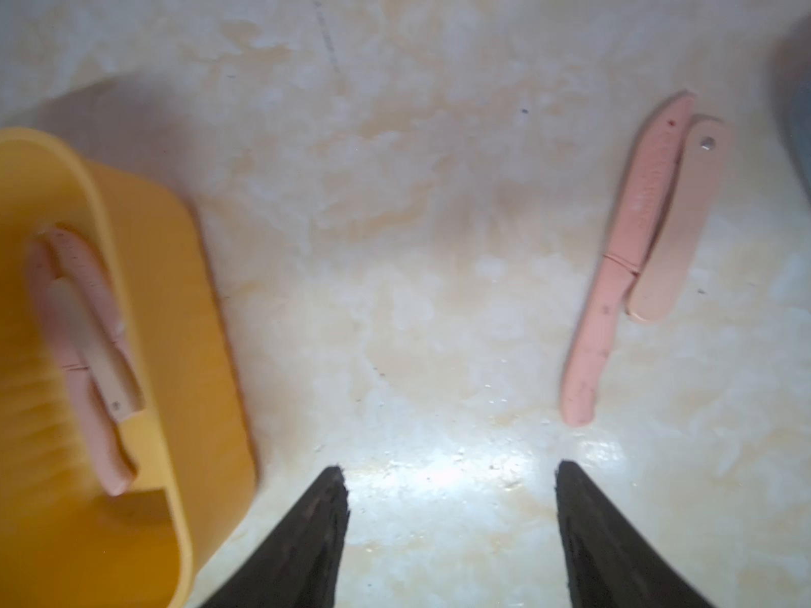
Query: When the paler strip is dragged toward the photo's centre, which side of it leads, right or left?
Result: left
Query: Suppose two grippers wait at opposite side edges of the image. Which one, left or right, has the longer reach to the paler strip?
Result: left
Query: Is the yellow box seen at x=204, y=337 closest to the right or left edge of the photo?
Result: left
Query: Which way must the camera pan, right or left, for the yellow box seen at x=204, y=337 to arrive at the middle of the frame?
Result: left
